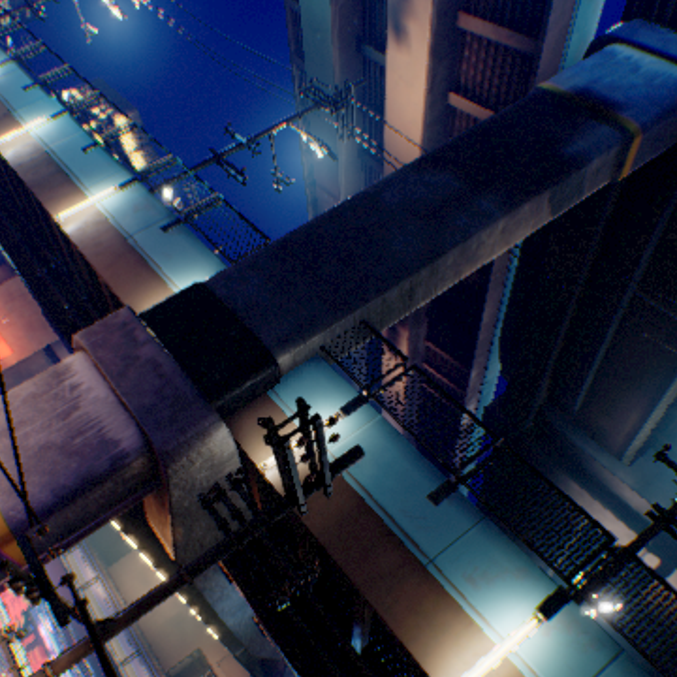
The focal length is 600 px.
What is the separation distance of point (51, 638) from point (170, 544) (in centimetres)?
1451

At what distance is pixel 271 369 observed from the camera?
1208 cm

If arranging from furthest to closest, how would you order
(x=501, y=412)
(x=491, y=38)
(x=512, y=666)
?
(x=501, y=412) → (x=491, y=38) → (x=512, y=666)

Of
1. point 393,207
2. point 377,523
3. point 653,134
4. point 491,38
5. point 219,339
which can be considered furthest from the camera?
point 491,38

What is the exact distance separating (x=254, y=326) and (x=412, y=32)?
48.2 feet

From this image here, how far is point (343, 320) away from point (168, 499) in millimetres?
5118

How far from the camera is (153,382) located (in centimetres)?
1165

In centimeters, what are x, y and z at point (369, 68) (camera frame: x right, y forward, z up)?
(121, 2793, 1133)

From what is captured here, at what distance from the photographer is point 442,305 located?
32.5 metres

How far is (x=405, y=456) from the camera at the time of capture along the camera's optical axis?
36.6ft

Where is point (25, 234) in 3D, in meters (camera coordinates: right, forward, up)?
(-11.48, 22.07, 3.70)

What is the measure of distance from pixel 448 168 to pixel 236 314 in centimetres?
666

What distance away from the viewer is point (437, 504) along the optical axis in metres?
10.4

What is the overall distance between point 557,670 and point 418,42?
20425 millimetres

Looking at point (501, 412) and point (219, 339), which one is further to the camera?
point (501, 412)

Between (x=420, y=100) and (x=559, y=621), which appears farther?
(x=420, y=100)

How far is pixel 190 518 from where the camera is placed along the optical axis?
1206cm

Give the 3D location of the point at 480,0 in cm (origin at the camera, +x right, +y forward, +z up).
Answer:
(451, 2169, 1074)

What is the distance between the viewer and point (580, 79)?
58.1ft

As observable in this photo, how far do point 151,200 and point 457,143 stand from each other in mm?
8229

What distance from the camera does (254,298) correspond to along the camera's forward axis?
43.4ft

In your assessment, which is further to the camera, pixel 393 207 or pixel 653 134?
pixel 653 134

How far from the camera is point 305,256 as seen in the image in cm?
1396
